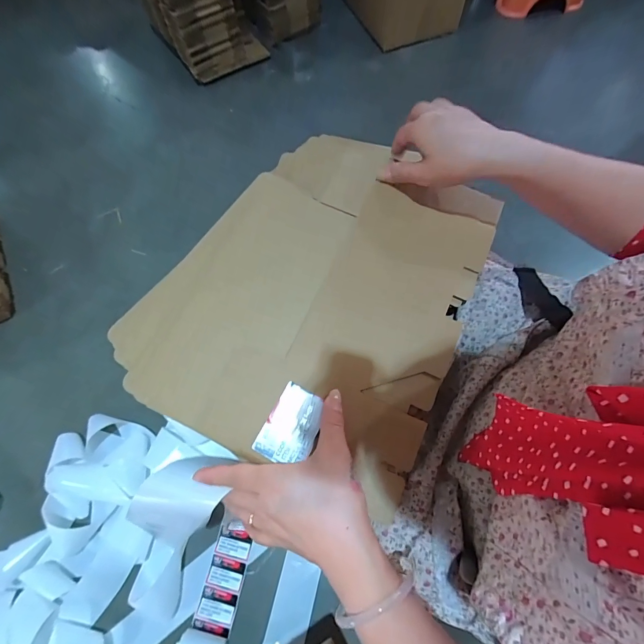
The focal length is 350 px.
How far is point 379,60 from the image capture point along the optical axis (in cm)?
122.6

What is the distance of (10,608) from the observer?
64.8 centimetres

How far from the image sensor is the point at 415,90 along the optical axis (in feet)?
4.052

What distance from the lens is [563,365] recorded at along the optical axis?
287 mm

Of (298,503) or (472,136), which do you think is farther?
(472,136)

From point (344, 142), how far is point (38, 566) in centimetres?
118.0

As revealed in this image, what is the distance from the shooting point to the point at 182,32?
109.1 centimetres

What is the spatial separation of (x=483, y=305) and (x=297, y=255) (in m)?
0.224

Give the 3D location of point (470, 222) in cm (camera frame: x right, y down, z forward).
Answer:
(17.2, -11.5, 40.5)

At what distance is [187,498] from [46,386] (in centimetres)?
75.2

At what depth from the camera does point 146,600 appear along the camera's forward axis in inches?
24.57

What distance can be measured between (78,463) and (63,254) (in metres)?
0.588

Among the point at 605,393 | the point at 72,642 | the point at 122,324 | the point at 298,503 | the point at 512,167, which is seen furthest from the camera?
the point at 72,642

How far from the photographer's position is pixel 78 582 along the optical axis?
0.676 metres

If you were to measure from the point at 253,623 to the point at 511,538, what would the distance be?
0.638 metres

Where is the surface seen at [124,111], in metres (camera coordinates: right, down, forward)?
(-0.704, -0.750, 1.247)

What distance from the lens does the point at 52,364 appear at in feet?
2.862

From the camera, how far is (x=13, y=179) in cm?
107.6

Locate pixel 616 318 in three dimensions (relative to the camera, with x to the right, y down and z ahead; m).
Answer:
(0.192, -0.002, 0.229)

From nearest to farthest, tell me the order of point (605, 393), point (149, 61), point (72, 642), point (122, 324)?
point (605, 393), point (122, 324), point (72, 642), point (149, 61)

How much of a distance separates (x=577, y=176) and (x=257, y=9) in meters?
1.420

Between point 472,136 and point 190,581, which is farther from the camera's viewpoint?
point 190,581
